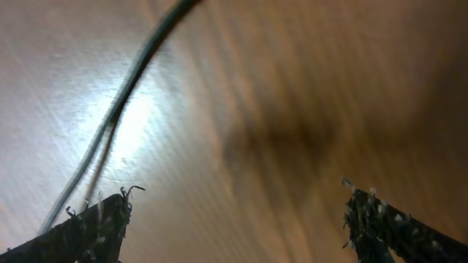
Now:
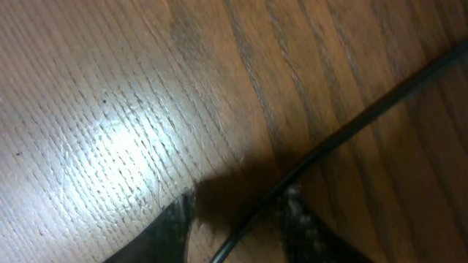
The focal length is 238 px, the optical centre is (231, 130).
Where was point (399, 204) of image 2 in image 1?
[237, 51]
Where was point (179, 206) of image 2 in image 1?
on the gripper
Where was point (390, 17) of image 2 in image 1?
out of view
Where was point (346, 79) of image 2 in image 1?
out of view
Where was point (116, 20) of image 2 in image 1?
out of view
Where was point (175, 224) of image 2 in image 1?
on the gripper
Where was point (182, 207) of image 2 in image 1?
on the gripper
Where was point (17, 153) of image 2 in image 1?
out of view
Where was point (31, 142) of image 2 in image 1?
out of view
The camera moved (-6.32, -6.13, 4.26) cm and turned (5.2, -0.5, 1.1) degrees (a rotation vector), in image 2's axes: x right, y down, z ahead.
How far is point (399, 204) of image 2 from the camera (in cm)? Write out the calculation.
In image 1: (237, 51)
Lens distortion: small
Without the rotation = (237, 51) rotated by (-5.2, 0.5, -1.1) degrees = (238, 74)
Parallax in x = 238 − 399 = -161 px
Pixels from centre = 238 − 231 = 7 px
Depth = (focal length × move right − pixels from centre × move ahead) / parallax = (238 × (-6.32) − 7 × 4.26) / (-161) = (-1504.16 − 29.82) / (-161) = -1533.98 / (-161) = 9.5 cm
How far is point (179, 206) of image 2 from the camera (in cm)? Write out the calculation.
In image 1: it moves with the camera, so can't triangulate
Estimated depth ≈ 8.1 cm
